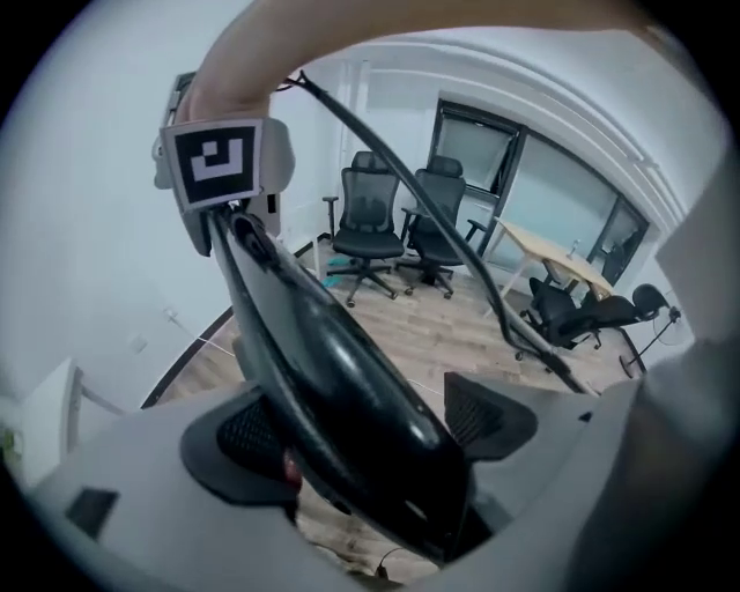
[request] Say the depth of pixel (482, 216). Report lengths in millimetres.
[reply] 1841
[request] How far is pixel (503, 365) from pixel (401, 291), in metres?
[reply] 1.081
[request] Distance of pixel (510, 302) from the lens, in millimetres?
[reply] 1725
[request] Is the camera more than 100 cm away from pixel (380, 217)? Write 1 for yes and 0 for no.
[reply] 1
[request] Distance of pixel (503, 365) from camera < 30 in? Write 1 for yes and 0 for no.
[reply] 0
